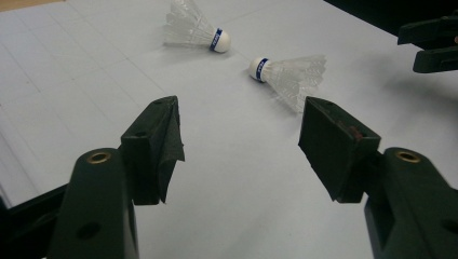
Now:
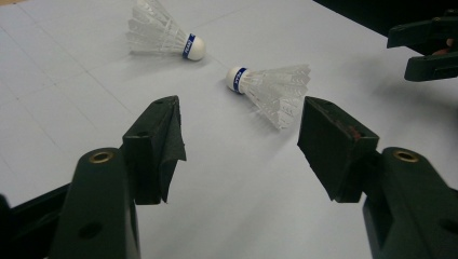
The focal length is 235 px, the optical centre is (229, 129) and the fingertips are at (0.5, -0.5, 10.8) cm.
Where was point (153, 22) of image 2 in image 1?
[187, 16]
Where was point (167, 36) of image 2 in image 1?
[198, 29]
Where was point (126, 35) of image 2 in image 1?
[164, 27]
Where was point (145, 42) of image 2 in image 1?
[178, 34]
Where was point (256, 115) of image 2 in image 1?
[276, 101]
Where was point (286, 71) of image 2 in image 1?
[305, 60]
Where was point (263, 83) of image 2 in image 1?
[283, 71]
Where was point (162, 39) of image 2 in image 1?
[193, 32]
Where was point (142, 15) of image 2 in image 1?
[178, 10]
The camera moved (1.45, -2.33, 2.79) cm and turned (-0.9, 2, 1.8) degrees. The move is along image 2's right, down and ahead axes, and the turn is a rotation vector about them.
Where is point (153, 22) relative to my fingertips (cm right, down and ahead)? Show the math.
Same point in image 1: (187, 16)
Lens distortion: small
Without the rotation = (187, 16) rotated by (0.9, -2, -1.8) degrees = (174, 12)
Disparity in x = 174 − 153 = 21 px
Pixels from centre = 174 − 229 = -55 px
Depth = (focal length × move right − pixels from centre × move ahead) / disparity = (235 × 1.45 − (-55) × 2.79) / 21 = (340.75 − (-153.45)) / 21 = 494.2 / 21 = 23.5 cm
Right of the camera ≈ -7.6 cm
Down from the camera ≈ -10.9 cm
Offset = (right, down, depth) − fingertips = (-7.6, -10.9, 23.5) − (0.5, -0.5, 10.8) = (-8.1, -10.4, 12.7) cm
Is that point where the fingertips would close? no
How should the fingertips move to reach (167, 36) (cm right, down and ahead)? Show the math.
Same point in image 1: (198, 29)
Lens distortion: small
Without the rotation = (198, 29) rotated by (0.9, -2, -1.8) degrees = (186, 25)
Disparity in x = 186 − 167 = 19 px
Pixels from centre = 186 − 229 = -43 px
Depth = (focal length × move right − pixels from centre × move ahead) / disparity = (235 × 1.45 − (-43) × 2.79) / 19 = (340.75 − (-119.97)) / 19 = 460.72 / 19 = 24.2 cm
Right of the camera = (x − centre x) × depth / focal length = (167 − 229) × 24.2 / 235 = -6.4 cm
Down from the camera = (y − centre y) × depth / focal length = (36 − 129) × 24.2 / 235 = -9.6 cm
Offset = (right, down, depth) − fingertips = (-6.4, -9.6, 24.2) − (0.5, -0.5, 10.8) = (-6.9, -9.1, 13.4) cm
Is that point where the fingertips would close? no
